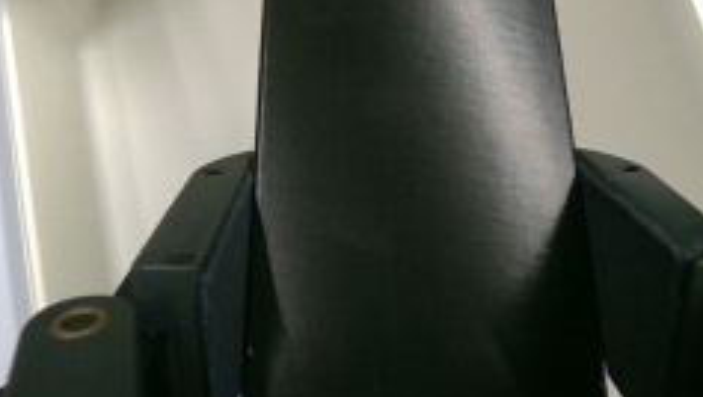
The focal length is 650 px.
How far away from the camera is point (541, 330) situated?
8.6 centimetres

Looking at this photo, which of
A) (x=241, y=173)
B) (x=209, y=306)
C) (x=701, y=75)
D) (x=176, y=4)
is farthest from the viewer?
(x=176, y=4)

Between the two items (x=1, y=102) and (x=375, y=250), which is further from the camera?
(x=1, y=102)

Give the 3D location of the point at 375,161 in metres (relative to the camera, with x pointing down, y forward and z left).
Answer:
(-0.005, 0.092, -0.003)

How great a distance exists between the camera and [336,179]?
0.298 feet

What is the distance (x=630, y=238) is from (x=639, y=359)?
0.57 inches

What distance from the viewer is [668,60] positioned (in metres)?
0.211

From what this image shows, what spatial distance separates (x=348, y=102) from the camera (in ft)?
0.307

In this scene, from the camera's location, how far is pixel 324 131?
3.64 inches

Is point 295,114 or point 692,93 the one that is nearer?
point 295,114

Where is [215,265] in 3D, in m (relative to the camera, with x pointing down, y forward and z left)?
(0.007, 0.073, 0.015)

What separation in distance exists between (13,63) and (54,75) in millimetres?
19

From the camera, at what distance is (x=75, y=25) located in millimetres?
230

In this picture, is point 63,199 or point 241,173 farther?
point 63,199

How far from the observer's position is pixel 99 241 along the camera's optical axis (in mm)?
221

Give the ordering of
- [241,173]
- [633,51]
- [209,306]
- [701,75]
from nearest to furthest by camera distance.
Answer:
[209,306], [241,173], [701,75], [633,51]

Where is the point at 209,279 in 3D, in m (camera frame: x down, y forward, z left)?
(0.009, 0.071, 0.015)

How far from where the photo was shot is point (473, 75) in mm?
95

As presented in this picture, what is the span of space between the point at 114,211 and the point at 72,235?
0.055 ft

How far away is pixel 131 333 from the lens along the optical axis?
65 mm

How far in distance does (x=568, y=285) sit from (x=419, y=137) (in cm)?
2.9

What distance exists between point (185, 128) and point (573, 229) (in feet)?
0.582

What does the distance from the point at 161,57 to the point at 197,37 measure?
16 mm
